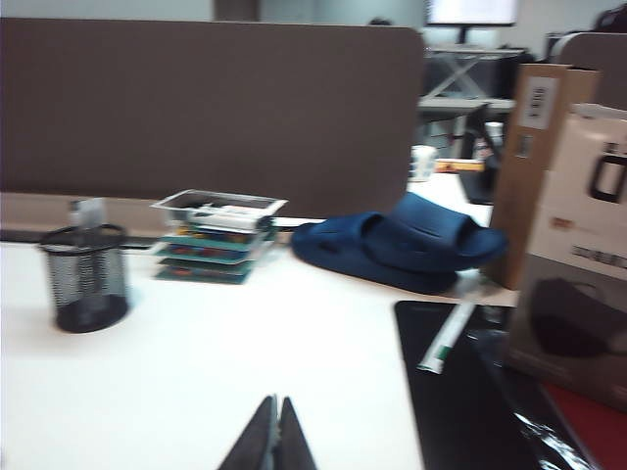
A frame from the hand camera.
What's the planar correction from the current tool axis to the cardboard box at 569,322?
Right: 22.8 cm; down: 19.6 cm.
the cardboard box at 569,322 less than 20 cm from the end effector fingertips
No.
